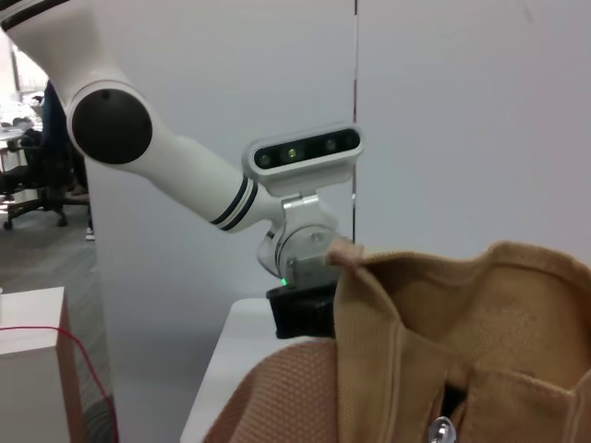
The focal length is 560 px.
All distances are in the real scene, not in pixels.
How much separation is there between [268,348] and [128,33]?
468 millimetres

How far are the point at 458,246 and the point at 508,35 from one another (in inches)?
12.57

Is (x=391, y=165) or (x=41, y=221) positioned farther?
(x=41, y=221)

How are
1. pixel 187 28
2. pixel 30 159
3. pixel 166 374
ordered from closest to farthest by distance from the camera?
pixel 187 28 < pixel 166 374 < pixel 30 159

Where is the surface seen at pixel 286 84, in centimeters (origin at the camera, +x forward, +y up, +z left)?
(80.5, 19.9, 2.1)

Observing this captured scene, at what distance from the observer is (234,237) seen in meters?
0.862

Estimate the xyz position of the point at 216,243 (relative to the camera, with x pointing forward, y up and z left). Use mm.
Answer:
(864, -32, 131)

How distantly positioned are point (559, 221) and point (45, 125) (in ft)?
14.515

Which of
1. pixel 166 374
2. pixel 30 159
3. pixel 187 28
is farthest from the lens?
pixel 30 159

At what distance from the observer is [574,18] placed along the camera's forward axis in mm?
795

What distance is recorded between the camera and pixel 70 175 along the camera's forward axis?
16.353 ft

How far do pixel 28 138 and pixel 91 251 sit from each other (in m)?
1.396

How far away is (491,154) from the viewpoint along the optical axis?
847 mm

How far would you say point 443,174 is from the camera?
854mm

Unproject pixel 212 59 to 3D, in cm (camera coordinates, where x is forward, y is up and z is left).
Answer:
(79.0, 23.0, 12.5)

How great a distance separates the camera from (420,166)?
849mm

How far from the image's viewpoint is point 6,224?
4293 millimetres

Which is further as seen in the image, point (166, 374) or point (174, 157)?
point (166, 374)

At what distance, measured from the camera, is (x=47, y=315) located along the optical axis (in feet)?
4.450

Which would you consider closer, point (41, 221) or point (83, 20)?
point (83, 20)

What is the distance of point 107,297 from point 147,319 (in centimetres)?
7.1

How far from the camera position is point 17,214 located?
14.683 ft

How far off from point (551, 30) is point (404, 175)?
286 millimetres
